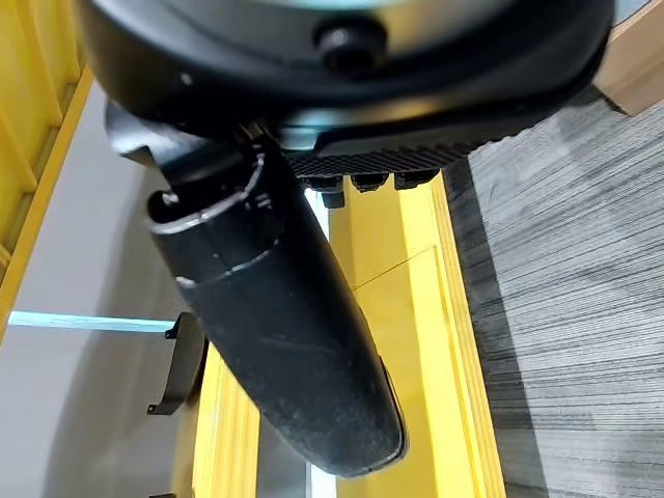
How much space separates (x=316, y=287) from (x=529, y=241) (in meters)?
0.685

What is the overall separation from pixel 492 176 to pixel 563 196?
171 mm

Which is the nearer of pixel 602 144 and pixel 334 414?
pixel 334 414

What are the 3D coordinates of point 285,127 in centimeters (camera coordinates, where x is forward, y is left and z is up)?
(5.4, 0.8, 2.3)

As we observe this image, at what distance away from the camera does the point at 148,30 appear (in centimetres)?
4.1

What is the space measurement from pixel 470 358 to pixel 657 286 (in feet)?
0.928

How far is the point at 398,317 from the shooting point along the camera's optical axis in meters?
0.660

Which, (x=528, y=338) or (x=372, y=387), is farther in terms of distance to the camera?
(x=528, y=338)

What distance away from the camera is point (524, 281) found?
0.617m

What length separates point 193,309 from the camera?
2.41 inches

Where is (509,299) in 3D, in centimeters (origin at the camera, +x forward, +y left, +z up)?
(63.7, -36.4, -8.2)

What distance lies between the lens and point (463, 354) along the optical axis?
533 mm

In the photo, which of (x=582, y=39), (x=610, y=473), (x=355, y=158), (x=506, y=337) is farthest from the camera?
(x=506, y=337)

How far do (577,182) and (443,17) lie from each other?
679mm

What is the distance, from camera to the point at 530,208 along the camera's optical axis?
0.627m

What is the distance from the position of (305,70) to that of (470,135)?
33 mm

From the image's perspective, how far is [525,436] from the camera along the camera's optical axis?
1.867ft

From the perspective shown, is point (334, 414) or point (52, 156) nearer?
point (334, 414)

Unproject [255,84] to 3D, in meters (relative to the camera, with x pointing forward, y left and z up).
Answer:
(0.046, 0.011, 0.026)

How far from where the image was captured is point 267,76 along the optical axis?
45 mm

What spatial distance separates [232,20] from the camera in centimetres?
4.0

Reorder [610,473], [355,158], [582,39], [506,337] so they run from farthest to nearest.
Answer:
[506,337], [610,473], [355,158], [582,39]

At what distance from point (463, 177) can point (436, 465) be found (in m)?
0.635
